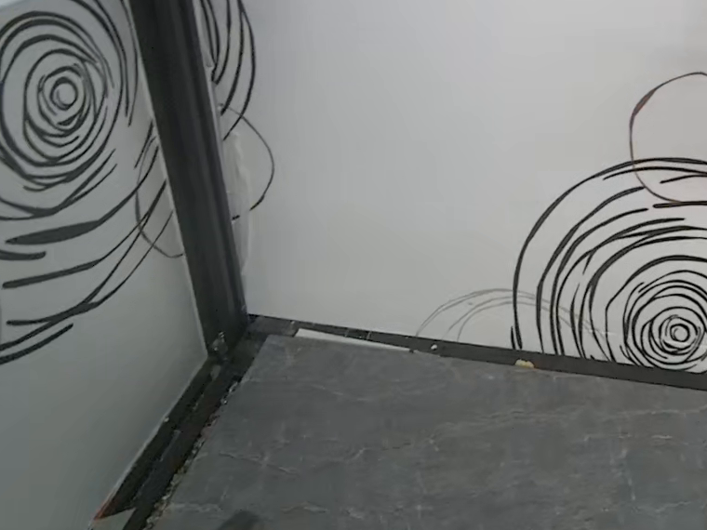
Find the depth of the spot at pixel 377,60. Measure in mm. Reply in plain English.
The distance between the lens and the spot at pixel 377,60 is 517 mm.
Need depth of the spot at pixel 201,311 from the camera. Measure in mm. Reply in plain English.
The range from the camera to the spot at pixel 201,311 is 656 mm.
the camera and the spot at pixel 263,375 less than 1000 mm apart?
yes
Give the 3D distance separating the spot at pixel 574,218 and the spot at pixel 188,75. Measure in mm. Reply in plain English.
Taking depth into account, the spot at pixel 574,218 and the spot at pixel 188,75 are 330 mm apart.
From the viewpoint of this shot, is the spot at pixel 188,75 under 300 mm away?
no
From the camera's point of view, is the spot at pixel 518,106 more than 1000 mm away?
no
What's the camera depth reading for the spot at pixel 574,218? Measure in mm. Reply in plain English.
The range from the camera to the spot at pixel 574,218 is 535 mm.
